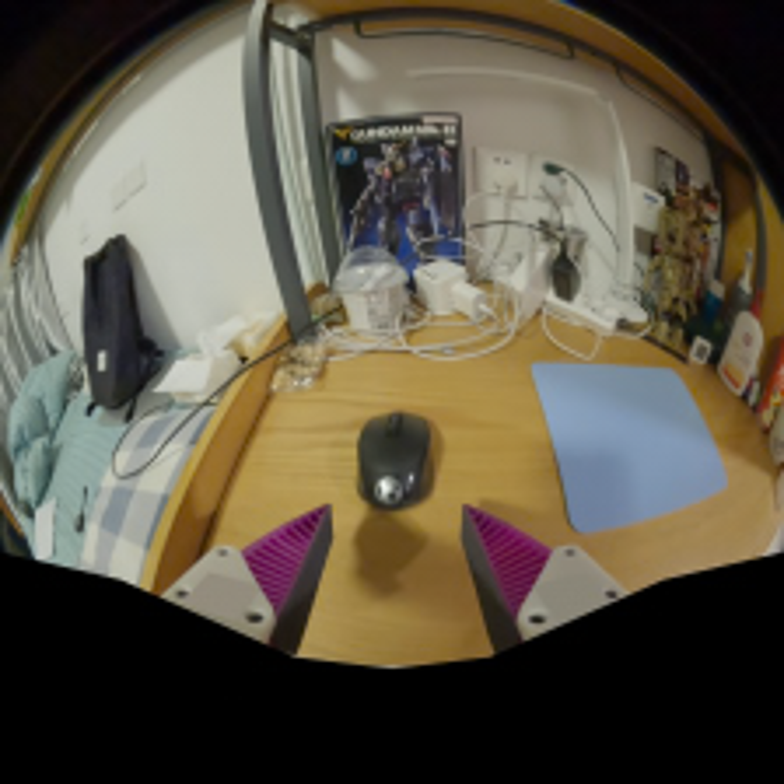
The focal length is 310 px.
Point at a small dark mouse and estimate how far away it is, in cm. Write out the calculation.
Pixel: (397, 463)
Edges: (358, 460), (428, 460)
Size in the image = 428 - 358 = 70 px
Real size: about 5.4 cm
Distance from the camera = focal length * real size / size in the image = 310 * 5.4 / 70 = 23.9 cm
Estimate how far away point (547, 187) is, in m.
0.383
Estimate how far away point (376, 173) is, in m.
0.361
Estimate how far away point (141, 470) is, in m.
0.302
